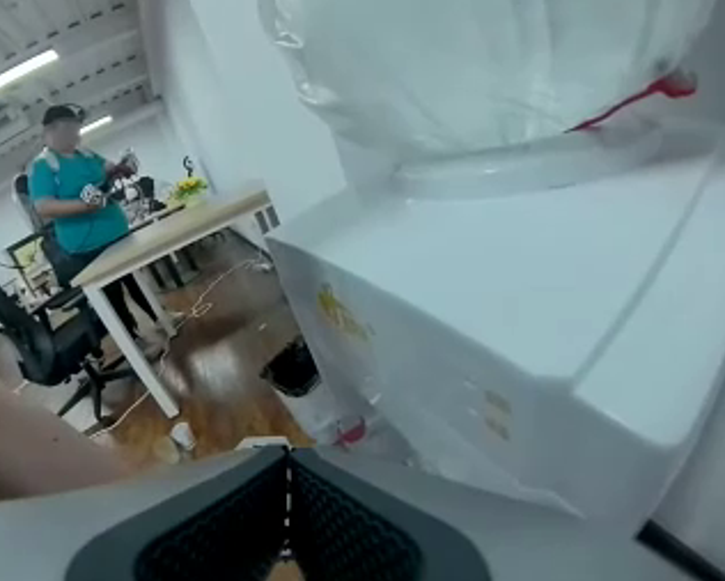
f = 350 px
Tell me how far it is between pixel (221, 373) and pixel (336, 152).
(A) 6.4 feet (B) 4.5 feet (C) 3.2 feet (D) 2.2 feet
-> B
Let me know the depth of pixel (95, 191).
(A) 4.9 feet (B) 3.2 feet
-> A
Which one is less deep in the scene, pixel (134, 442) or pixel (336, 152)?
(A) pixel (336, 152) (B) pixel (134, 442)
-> A
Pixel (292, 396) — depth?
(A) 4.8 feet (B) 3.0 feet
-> B
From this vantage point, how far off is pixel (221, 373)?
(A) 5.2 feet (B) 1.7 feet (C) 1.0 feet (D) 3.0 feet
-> A
